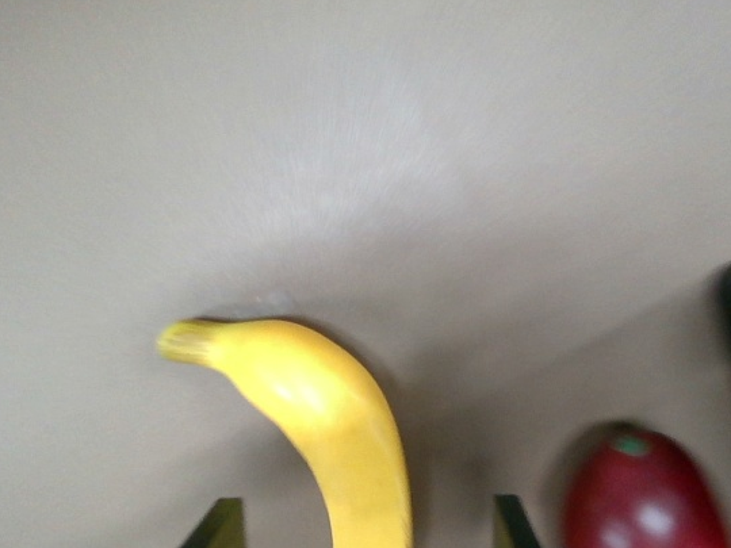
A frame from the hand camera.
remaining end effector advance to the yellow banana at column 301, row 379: 1.3 inches
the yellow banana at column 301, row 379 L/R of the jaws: left
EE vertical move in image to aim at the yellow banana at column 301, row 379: up
